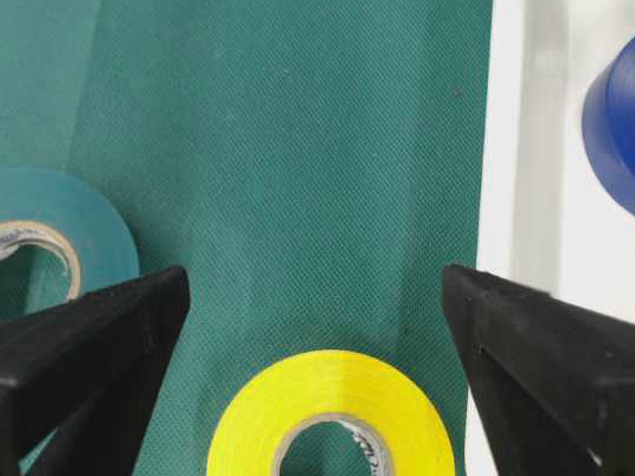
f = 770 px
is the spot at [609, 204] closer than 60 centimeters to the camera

Yes.

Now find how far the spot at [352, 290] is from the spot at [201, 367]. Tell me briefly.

Estimated: 5.5 centimeters.

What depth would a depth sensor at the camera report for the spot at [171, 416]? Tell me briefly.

The spot at [171, 416] sits about 23.9 centimeters away.

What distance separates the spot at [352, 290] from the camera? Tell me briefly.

Maybe 25.5 centimeters.

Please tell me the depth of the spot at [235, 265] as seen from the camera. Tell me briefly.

25.3 centimeters, roughly.

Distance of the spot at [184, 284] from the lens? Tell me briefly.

About 15.3 centimeters from the camera.

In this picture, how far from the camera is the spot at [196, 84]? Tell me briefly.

About 26.8 centimeters.

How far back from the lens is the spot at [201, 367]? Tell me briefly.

About 24.4 centimeters.

